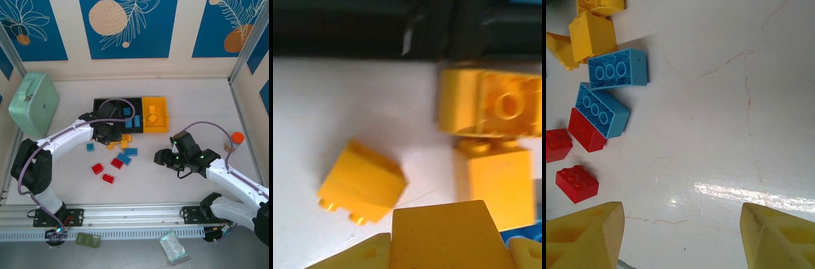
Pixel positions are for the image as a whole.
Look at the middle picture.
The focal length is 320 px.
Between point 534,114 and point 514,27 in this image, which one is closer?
point 514,27

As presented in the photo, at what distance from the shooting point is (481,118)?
6.01 inches

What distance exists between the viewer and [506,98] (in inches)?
6.11

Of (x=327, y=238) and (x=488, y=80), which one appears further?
(x=327, y=238)

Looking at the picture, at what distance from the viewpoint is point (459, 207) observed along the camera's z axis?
9.8 centimetres

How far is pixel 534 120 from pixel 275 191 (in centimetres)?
13.3

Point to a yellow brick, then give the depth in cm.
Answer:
(446, 255), 7.8 cm

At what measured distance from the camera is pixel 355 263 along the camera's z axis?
0.08 meters

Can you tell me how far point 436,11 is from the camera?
4.65 inches

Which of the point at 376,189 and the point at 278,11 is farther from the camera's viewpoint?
the point at 376,189

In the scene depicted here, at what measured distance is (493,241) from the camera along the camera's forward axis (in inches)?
3.22

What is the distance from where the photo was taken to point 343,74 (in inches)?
6.49

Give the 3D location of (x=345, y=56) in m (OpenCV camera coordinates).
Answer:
(-0.025, -0.032, 0.136)

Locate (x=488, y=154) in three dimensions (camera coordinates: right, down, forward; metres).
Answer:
(0.038, 0.010, 0.148)

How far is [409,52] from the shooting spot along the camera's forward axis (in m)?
0.13

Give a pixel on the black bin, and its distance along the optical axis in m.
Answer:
(310, 16), 0.121 m

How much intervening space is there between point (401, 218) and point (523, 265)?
3.8 centimetres

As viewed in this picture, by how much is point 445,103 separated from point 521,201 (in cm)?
6.1
